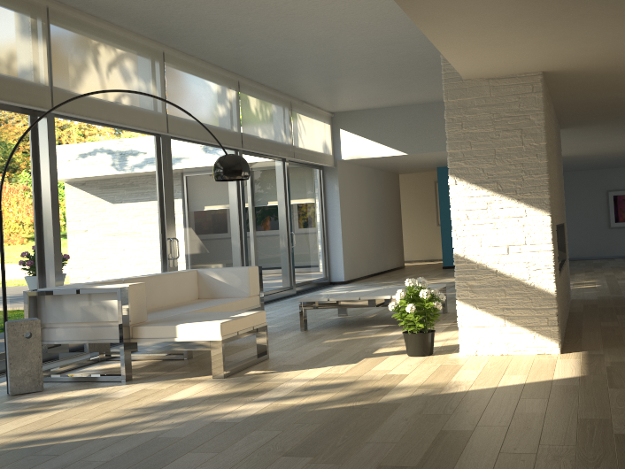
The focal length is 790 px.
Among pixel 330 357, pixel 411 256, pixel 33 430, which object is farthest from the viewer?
pixel 411 256

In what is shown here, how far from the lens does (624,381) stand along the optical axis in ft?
14.0

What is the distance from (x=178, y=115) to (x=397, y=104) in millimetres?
5530

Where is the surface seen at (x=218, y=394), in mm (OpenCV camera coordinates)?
(-562, 957, 4791)

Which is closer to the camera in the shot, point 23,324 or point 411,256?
point 23,324

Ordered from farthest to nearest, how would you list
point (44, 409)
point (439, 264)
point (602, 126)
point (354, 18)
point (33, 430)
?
point (439, 264) → point (602, 126) → point (354, 18) → point (44, 409) → point (33, 430)

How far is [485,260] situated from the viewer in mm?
5453

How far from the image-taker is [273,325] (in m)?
8.27

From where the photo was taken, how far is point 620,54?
15.9 feet

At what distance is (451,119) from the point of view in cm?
551

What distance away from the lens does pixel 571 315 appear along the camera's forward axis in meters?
7.36

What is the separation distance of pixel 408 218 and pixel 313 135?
331 inches

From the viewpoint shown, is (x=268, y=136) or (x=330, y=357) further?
(x=268, y=136)

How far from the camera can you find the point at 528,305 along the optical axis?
5359mm

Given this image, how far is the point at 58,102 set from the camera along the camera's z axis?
682 cm

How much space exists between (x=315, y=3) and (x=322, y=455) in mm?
4948

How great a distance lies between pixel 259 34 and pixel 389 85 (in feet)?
11.9

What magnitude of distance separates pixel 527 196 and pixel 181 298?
341 centimetres

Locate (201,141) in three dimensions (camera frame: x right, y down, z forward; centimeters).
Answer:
(-128, -109, 919)

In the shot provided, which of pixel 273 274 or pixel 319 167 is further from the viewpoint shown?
pixel 319 167

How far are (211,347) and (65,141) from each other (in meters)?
2.71

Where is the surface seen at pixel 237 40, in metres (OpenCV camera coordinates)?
(-0.80, -2.09, 8.45)

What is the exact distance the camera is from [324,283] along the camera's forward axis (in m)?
13.7
